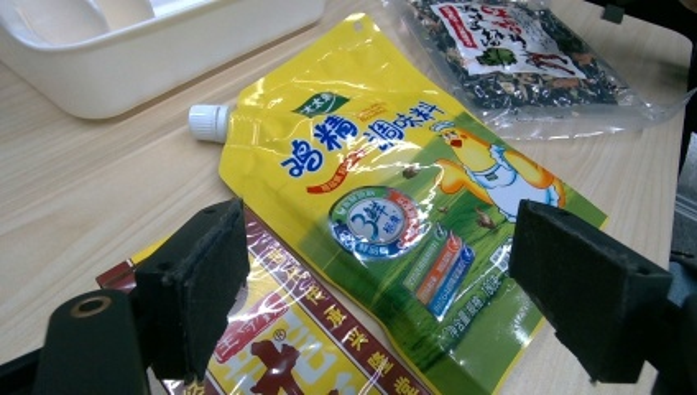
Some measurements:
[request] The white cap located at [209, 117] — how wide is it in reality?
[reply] Roughly 2.0 centimetres.
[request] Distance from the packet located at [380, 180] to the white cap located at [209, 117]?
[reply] Roughly 9.8 centimetres.
